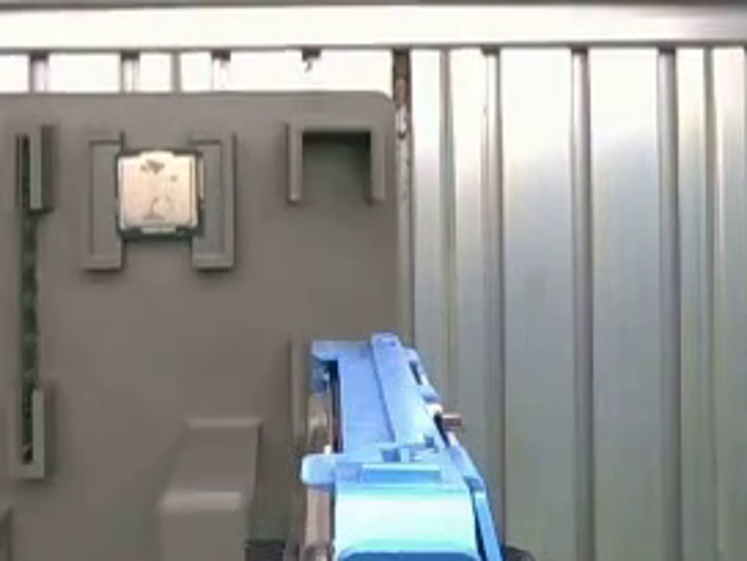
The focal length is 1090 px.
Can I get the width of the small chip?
Around 0.034 metres across.

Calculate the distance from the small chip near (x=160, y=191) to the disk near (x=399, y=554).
They're about 0.341 metres apart.

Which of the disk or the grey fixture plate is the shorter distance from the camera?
The disk is the nearer one.

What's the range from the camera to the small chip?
Somewhere near 0.459 metres.

